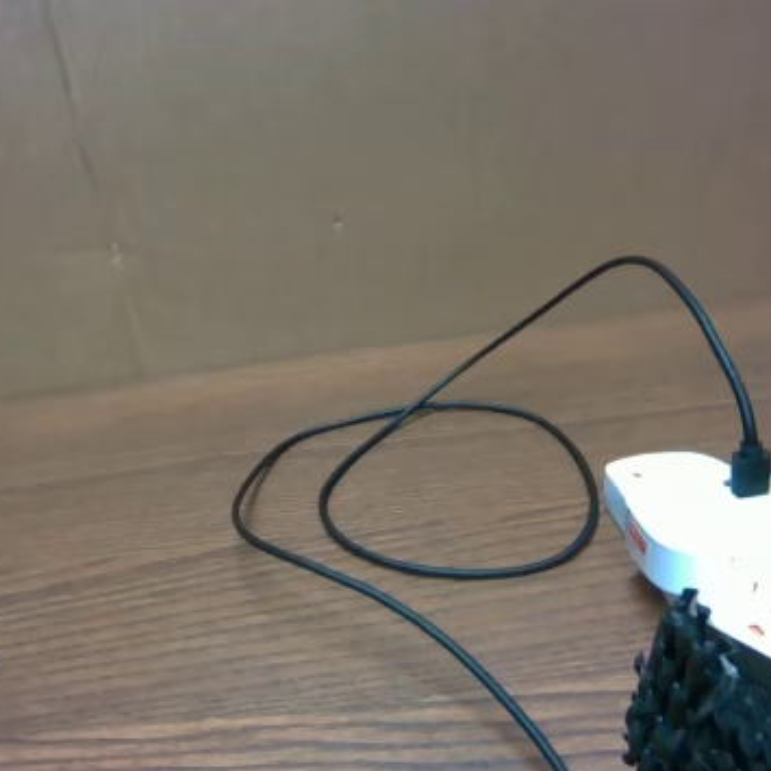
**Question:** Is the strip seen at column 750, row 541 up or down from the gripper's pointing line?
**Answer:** down

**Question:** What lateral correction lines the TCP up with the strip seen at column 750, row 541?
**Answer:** right by 6.9 inches

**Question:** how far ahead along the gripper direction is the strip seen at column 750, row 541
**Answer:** 6.2 inches

